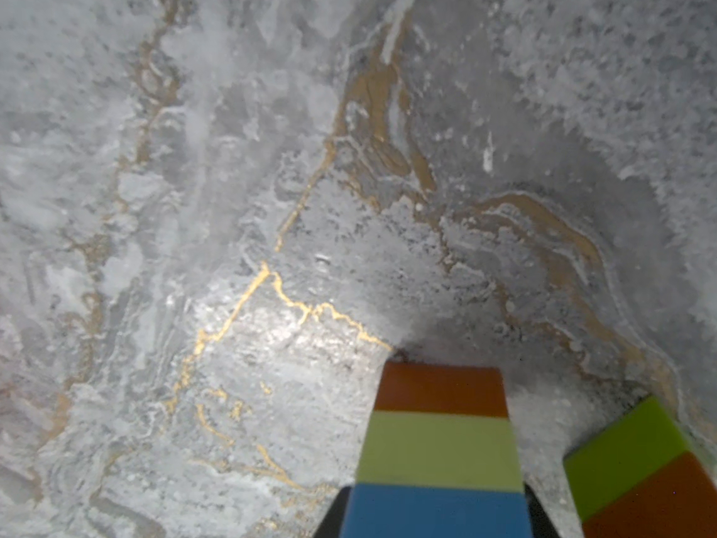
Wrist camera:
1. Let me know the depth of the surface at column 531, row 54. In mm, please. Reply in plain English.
The range from the camera to the surface at column 531, row 54 is 71 mm.
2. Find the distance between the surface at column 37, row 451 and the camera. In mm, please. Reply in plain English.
The surface at column 37, row 451 appears at a camera distance of 130 mm.
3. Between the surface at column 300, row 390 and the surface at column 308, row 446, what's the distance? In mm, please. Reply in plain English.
The segment joining the surface at column 300, row 390 and the surface at column 308, row 446 has a length of 16 mm.
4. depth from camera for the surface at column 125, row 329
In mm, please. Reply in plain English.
Along the camera's viewing axis, the surface at column 125, row 329 is 110 mm out.
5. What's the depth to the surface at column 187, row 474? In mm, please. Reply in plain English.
The range from the camera to the surface at column 187, row 474 is 123 mm.
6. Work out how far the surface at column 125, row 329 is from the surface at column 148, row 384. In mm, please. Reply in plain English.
The surface at column 125, row 329 and the surface at column 148, row 384 sit about 14 mm from each other.
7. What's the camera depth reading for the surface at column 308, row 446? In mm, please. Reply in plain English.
The surface at column 308, row 446 lies at roughly 112 mm from the camera.
